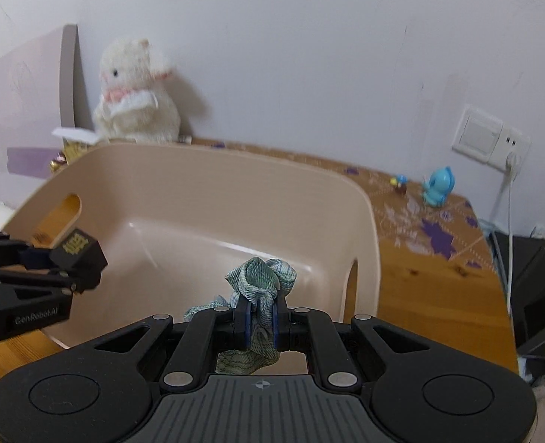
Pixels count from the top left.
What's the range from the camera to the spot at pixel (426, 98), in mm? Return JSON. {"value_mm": 383}
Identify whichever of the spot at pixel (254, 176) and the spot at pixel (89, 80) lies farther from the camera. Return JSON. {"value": "spot at pixel (89, 80)"}
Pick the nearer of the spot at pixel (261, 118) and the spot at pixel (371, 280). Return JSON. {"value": "spot at pixel (371, 280)"}
